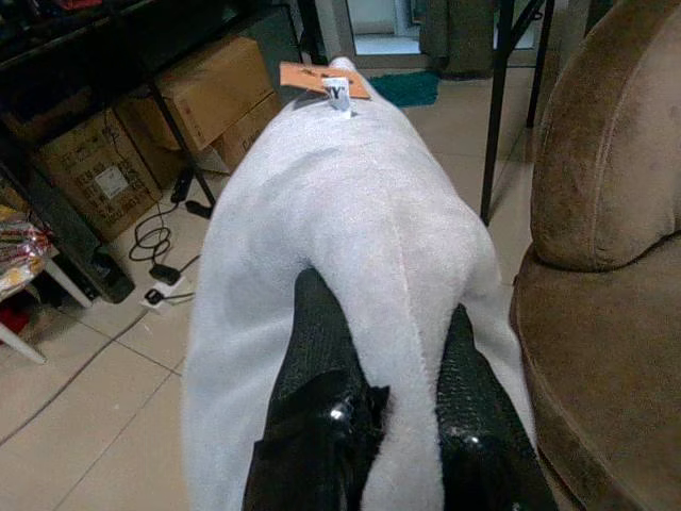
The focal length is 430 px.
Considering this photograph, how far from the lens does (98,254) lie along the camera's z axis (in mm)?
1247

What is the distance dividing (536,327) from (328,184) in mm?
558

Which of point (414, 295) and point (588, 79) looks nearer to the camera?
point (414, 295)

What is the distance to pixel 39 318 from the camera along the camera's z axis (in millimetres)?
1325

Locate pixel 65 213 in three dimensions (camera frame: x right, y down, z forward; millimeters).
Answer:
(-733, -102, 1137)

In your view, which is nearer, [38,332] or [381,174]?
[381,174]

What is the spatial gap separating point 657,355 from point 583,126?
272 mm

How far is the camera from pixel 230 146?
1.537 m

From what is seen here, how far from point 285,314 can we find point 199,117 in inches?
57.07

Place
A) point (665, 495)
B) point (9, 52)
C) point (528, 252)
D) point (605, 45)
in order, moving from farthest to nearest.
1. point (9, 52)
2. point (528, 252)
3. point (605, 45)
4. point (665, 495)

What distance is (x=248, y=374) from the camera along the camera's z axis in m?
0.114

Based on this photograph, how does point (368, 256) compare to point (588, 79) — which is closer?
point (368, 256)

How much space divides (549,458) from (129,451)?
0.858 meters

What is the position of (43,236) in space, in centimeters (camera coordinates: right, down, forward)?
(-78.0, -4.0, 111.9)

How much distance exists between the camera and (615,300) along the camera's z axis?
0.548m

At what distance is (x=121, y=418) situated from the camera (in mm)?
1015

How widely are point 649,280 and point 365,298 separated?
2.063 feet

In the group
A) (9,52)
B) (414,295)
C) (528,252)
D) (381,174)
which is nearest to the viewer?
(414,295)

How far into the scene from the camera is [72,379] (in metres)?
1.129

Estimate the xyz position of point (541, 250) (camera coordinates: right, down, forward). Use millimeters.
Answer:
(277, -2, 605)

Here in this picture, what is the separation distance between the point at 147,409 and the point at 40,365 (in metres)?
0.412

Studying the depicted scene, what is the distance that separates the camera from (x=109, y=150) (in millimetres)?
1445

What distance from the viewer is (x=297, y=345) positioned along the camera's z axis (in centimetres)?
6.4
